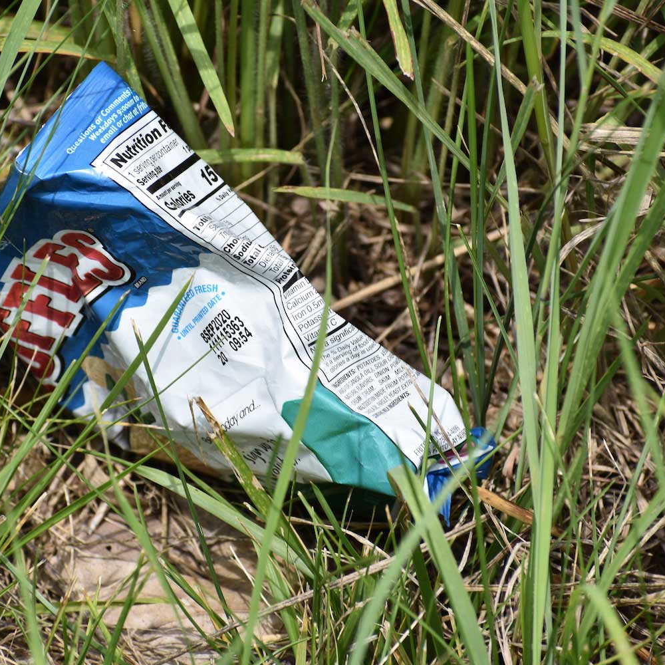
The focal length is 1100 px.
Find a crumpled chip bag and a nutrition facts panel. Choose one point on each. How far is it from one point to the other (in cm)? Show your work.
Crumpled chip bag: at (222, 319), depth ~ 32.7 cm
Nutrition facts panel: at (268, 261), depth ~ 32.8 cm
Offset in the image plane ~ 2.2 cm
Depth offset = 32.8 - 32.7 = 0.1 cm
Straight-line distance = sqrt(offset in the image plane**2 + depth offset**2) = sqrt(2.2**2 + 0.1**2) = 2.2 cm
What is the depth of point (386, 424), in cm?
31.8
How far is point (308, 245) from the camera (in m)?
0.40
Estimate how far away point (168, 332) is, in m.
0.33
